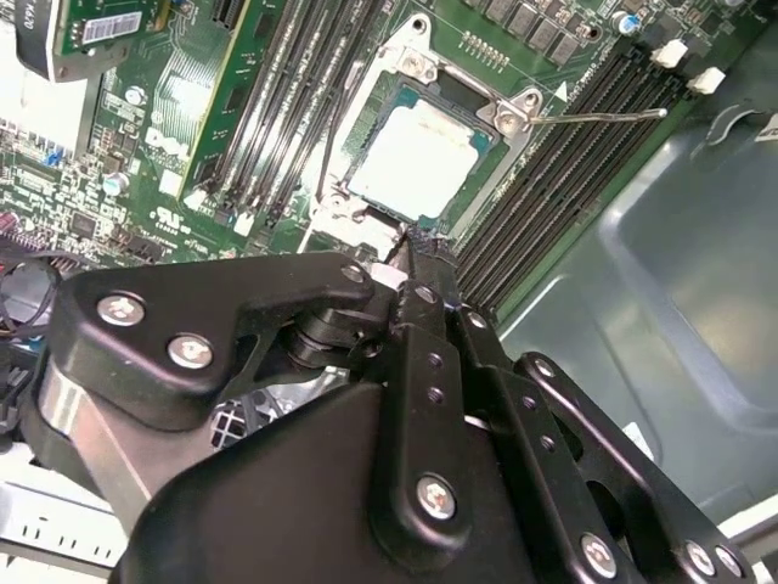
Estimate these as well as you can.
Input: need width of the cpu at pixel (419, 159)
Output: About 44 mm
